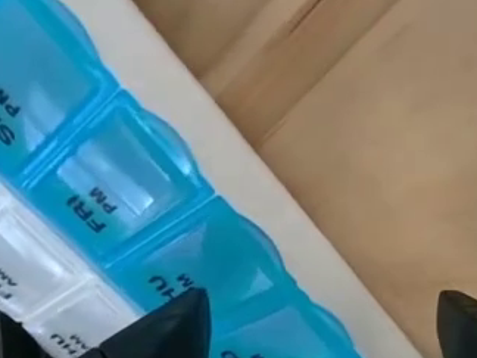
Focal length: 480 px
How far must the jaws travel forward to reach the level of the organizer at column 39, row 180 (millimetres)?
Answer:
7 millimetres
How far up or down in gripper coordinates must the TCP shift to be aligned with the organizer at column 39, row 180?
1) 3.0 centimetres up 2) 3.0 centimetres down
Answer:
1) 3.0 centimetres up
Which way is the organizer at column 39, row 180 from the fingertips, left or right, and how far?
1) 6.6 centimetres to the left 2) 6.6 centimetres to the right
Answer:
1) 6.6 centimetres to the left
